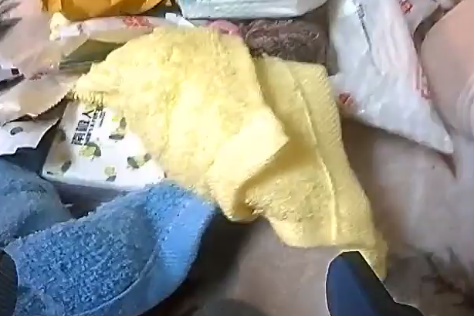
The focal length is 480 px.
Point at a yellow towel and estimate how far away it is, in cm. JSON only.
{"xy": [243, 130], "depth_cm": 14.2}
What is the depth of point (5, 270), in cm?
10.4
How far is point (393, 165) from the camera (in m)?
0.20
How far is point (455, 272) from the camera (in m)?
0.17
